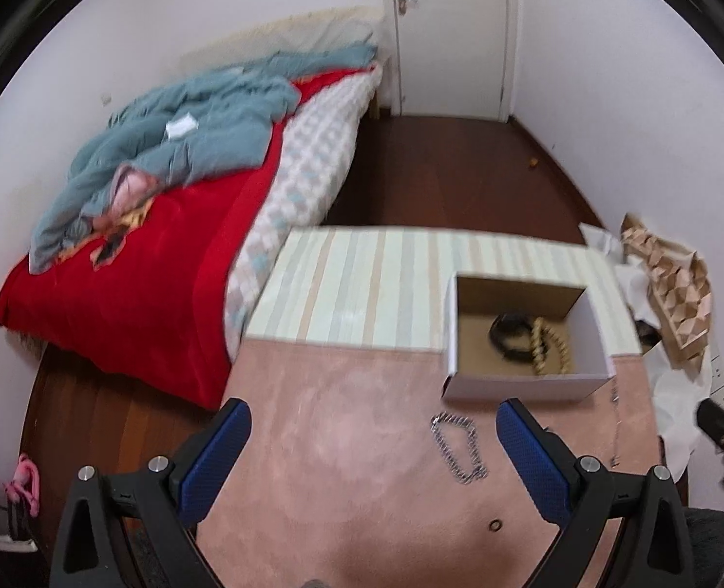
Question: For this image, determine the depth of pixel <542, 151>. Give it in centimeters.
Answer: About 149.2 cm.

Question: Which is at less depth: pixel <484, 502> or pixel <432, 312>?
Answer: Pixel <484, 502> sits closer.

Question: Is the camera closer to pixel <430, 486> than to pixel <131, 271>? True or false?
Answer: True.

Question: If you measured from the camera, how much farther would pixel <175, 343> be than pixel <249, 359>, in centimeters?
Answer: About 6.0 cm.

